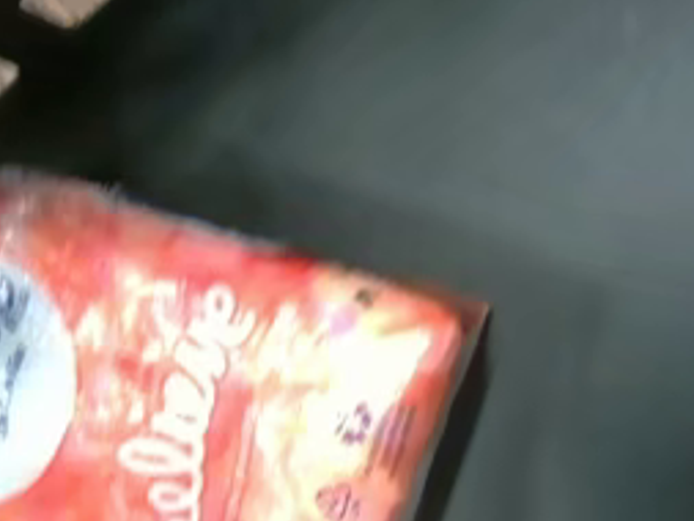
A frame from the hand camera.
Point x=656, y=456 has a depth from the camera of thirteen centimetres.
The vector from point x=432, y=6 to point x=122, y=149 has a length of six centimetres.
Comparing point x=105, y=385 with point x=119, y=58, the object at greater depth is point x=119, y=58.
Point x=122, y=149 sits fifteen centimetres from the camera.
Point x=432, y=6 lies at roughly fourteen centimetres from the camera.
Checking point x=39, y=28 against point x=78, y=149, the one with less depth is point x=39, y=28.
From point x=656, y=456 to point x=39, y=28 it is eleven centimetres.
